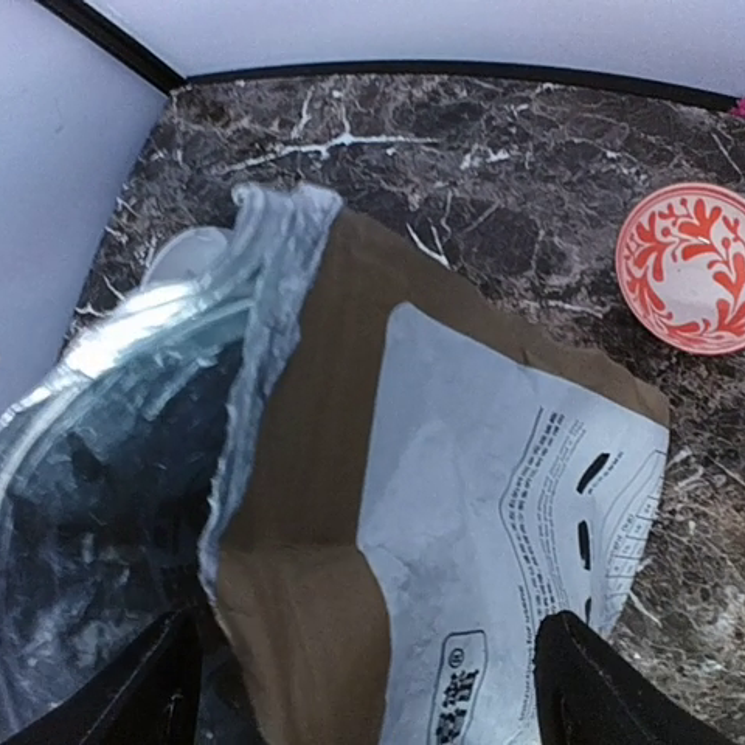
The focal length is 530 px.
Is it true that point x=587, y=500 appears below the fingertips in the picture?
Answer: no
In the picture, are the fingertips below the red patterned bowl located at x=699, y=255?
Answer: yes
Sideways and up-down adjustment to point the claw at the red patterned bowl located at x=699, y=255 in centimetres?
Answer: right by 23.0 cm / up by 2.6 cm
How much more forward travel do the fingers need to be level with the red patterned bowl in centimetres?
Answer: 25.7 cm
